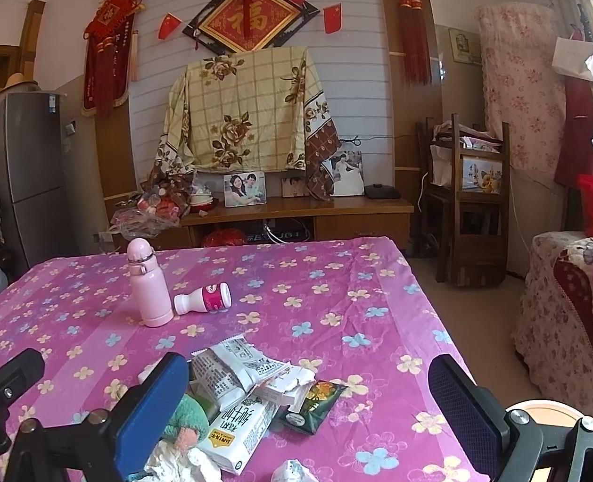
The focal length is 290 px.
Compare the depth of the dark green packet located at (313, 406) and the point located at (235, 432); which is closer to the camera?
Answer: point located at (235, 432)
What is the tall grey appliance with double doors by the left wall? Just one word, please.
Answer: Refrigerator
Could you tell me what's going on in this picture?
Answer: A robot's grippers hover over a flower-patterned surface holding bottles, packets and a carton, in a home decorated with red hangings and framed photos.
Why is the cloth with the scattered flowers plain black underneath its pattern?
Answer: It isn't black; the flowered cloth has a pinkish-purple background.
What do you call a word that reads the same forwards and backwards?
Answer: A palindrome
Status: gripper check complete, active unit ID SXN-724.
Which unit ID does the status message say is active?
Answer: The active unit ID is SXN-724.
